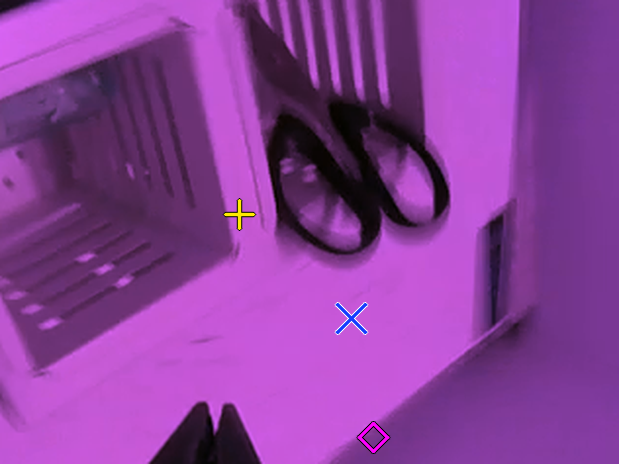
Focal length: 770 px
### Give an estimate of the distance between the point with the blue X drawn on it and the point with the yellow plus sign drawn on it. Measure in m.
~0.280 m.

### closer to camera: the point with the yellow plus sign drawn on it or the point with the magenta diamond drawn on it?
The point with the yellow plus sign drawn on it.

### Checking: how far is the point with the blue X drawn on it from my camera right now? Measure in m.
~0.513 m.

